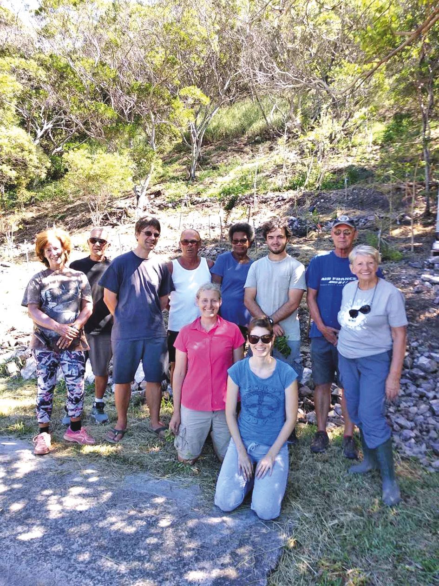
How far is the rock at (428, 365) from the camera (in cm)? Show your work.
Edges: (416, 360), (437, 369)
True size ≈ 24.9 cm
Size in the image = √((437 - 416)² + (369 - 360)²) = 23 px
Focal length ≈ 420 px
Distance = focal length × true size / size in the image = 420 × 24.9 / 23 = 454.7 cm
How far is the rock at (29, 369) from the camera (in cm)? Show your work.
Edges: (28, 357), (28, 380)
True size ≈ 29.6 cm
Size in the image = 380 - 357 = 23 px
Distance = focal length × true size / size in the image = 420 × 29.6 / 23 = 540.5 cm
